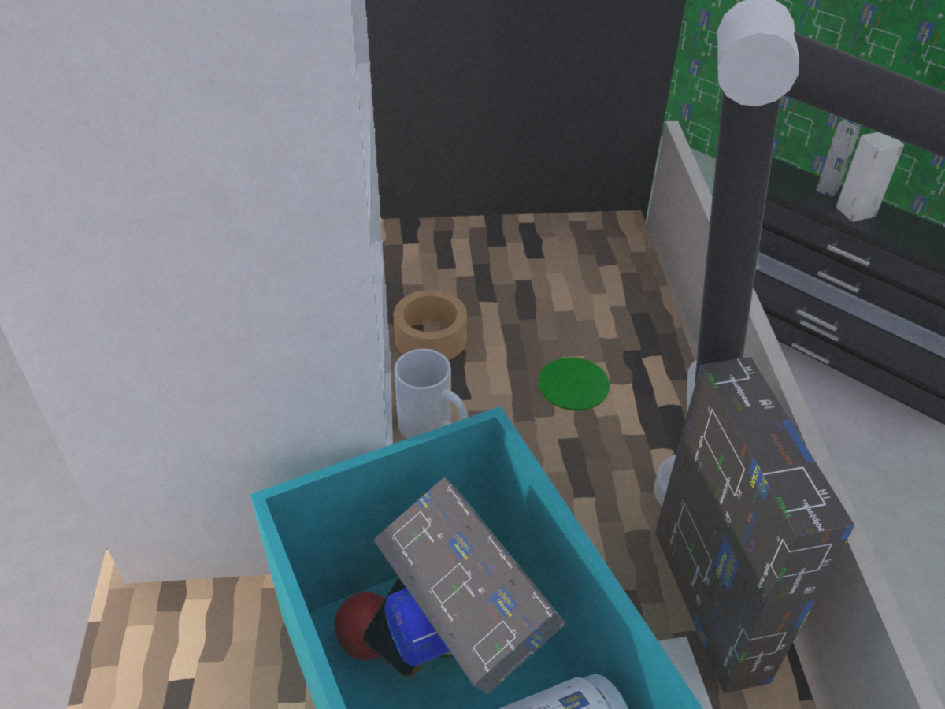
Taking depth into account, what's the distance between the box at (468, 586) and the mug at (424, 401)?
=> 35.7 cm
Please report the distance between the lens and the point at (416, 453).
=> 89.4 cm
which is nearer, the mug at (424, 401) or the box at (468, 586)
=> the box
